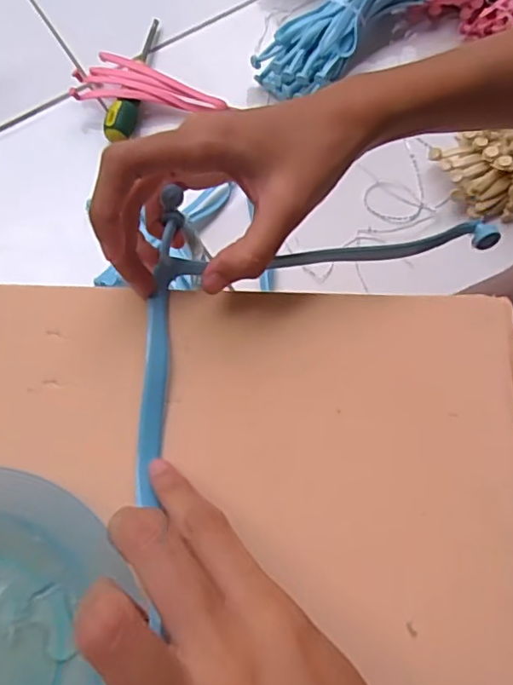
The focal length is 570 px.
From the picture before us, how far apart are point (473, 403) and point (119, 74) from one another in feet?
1.520

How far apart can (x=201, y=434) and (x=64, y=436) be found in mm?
59

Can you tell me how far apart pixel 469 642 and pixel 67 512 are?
0.164 meters

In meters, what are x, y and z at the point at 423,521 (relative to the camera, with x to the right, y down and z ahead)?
(0.068, 0.073, 0.256)

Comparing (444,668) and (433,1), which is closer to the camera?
(444,668)

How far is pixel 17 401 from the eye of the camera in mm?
249

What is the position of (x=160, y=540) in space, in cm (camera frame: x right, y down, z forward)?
(-2.9, 5.8, 17.8)

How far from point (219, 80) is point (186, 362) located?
1.556 ft

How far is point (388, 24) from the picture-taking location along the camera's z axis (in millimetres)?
613

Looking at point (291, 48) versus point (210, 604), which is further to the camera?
point (291, 48)

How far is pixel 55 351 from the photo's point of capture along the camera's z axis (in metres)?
0.257

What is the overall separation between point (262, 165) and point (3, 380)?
0.484ft

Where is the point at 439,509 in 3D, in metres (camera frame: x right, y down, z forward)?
(0.075, 0.068, 0.258)

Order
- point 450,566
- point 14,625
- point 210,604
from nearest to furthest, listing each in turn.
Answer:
point 210,604 < point 14,625 < point 450,566

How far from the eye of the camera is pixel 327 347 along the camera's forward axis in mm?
269

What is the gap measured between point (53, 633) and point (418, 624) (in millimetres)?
142

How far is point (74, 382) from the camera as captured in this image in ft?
0.836

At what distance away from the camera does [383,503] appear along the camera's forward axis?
0.845ft

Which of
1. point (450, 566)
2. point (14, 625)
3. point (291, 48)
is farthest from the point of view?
point (291, 48)

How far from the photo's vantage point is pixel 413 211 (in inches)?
21.80

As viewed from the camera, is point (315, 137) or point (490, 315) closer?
point (315, 137)

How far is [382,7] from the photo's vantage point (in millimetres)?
558

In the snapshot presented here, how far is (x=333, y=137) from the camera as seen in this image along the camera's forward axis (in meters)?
0.242
